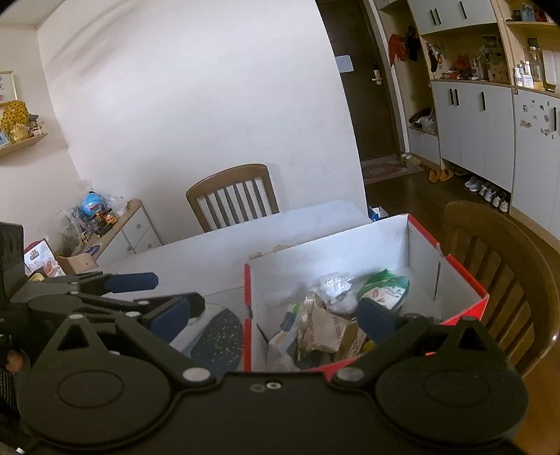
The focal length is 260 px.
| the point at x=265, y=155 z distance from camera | 1.3 m |
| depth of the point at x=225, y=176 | 1.3 m |
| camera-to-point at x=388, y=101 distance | 2.6 m |
